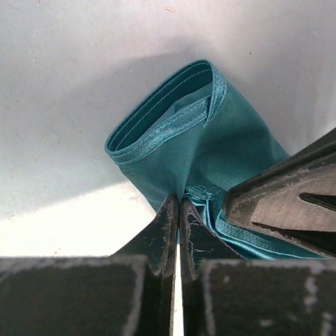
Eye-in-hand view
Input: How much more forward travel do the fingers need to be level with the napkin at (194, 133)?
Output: 0.020 meters
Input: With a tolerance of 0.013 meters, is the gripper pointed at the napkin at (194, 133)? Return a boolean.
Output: False
